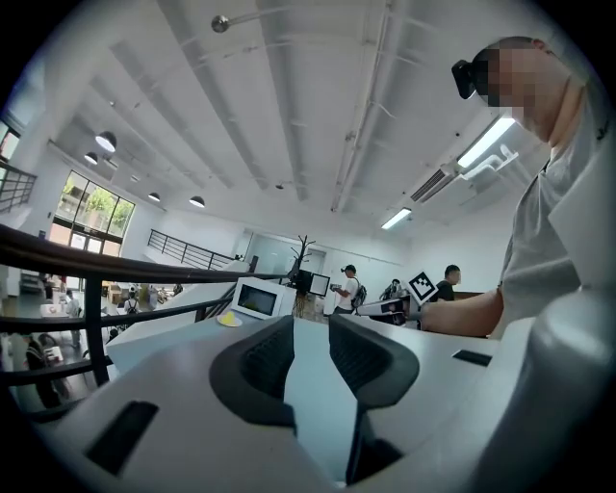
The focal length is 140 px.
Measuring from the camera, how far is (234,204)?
5.131m

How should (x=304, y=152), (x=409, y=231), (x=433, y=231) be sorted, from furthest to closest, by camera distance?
(x=409, y=231) > (x=433, y=231) > (x=304, y=152)

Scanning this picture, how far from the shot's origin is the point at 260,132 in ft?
8.636

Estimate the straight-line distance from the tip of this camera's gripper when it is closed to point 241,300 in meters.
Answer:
1.045

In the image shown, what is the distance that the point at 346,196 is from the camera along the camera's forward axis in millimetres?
3715

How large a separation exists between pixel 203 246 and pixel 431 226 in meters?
7.871

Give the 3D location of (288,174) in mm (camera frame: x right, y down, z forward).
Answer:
(-571, -1885, 3629)

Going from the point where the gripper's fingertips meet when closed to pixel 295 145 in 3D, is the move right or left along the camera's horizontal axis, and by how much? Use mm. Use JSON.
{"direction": "left", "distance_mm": 328}

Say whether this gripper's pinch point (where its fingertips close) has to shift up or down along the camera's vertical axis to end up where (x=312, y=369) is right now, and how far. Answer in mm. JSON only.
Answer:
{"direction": "down", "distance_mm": 497}

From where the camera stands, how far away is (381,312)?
29.8 centimetres

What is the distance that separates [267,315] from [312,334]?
0.350 m

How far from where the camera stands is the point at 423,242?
398.1cm

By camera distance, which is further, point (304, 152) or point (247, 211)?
point (247, 211)

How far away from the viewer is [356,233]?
476.9 centimetres

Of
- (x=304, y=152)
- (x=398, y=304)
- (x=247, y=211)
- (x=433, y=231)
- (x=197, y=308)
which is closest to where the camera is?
(x=398, y=304)

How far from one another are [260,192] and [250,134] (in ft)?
8.367

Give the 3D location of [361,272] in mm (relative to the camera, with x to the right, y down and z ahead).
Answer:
(1681, 867, 4544)

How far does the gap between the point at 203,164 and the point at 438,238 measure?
24.613 feet

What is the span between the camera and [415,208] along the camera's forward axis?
317.0 cm

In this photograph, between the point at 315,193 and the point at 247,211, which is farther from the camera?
the point at 247,211

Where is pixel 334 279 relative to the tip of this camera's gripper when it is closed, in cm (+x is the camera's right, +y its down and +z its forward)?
(79.2, 105.9, 448.9)

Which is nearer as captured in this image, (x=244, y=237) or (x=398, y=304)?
(x=398, y=304)

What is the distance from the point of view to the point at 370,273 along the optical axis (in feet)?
14.814

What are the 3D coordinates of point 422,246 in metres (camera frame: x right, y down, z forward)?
(3.591, 0.050, 3.987)

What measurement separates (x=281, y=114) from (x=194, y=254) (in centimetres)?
550.4

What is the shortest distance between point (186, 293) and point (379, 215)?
529.2cm

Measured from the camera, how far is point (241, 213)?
5.064 m
